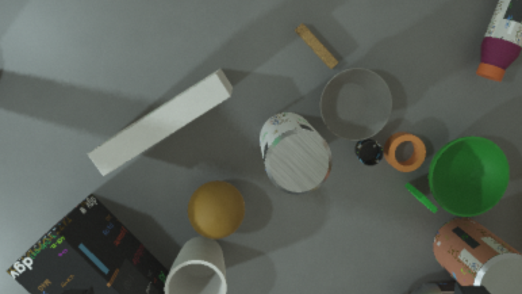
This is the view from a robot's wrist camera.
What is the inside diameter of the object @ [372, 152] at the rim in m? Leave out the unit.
0.03
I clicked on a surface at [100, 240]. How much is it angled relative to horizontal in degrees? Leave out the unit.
90
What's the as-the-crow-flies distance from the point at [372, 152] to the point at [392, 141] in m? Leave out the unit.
0.03
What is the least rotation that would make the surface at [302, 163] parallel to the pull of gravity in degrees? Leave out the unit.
90
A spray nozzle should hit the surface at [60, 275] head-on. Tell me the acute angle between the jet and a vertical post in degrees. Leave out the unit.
0
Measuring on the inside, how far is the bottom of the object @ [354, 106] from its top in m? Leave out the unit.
0.03
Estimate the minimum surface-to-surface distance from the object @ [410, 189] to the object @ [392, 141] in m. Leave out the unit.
0.02
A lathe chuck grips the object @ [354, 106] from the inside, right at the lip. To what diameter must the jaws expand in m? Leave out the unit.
0.08
